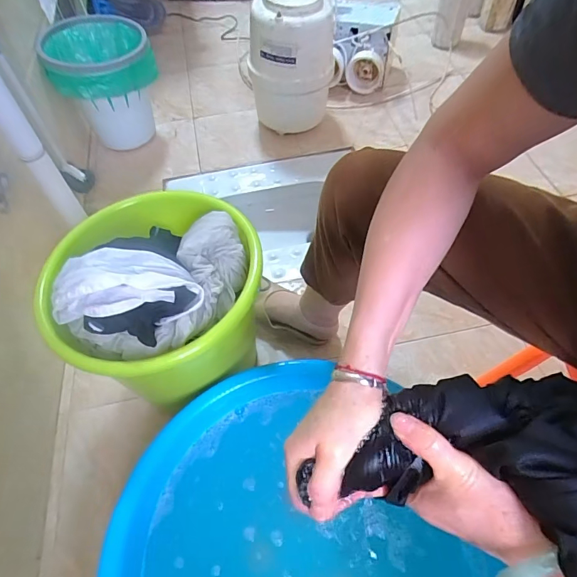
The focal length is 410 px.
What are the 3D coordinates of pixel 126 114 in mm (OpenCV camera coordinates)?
(-445, -478, 1113)

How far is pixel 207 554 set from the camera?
1.757 feet

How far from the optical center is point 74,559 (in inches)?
25.20

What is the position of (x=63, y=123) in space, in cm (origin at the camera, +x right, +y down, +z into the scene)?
(-58.8, -43.2, 106.1)

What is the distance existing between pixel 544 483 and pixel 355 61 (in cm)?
131.6

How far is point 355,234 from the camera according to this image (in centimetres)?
43.4

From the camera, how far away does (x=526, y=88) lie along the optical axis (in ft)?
0.871

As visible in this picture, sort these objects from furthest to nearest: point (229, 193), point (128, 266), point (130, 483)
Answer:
1. point (229, 193)
2. point (130, 483)
3. point (128, 266)

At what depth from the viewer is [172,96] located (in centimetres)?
132.1

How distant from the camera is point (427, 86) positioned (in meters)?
1.321

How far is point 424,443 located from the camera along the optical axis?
0.284 m

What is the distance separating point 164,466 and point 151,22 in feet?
4.801

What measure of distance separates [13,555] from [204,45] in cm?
157.9

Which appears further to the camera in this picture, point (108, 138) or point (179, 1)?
point (179, 1)

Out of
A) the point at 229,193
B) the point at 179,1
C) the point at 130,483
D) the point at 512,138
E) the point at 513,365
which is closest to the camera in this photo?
the point at 512,138

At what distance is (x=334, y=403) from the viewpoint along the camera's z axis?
1.043ft

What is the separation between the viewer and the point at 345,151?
3.964 ft

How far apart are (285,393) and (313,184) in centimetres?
67.2

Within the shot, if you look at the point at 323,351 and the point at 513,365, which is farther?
the point at 323,351

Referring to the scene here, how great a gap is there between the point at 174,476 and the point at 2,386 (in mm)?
319

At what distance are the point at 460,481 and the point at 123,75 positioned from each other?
1.077m

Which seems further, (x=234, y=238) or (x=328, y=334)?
(x=328, y=334)

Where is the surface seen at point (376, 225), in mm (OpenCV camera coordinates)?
(77, -55, 357)
